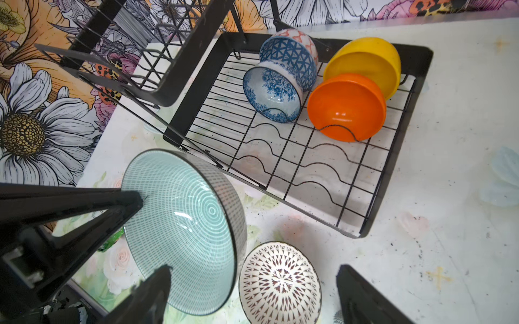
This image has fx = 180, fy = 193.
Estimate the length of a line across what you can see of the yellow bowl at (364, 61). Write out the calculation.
Actual size ≈ 9.2 cm
Edge pixels: (335, 53), (400, 75)
Size in the image = √((400 − 335)² + (75 − 53)²) = 69 px
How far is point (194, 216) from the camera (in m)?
0.172
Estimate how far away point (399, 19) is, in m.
0.388
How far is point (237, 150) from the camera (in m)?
0.383
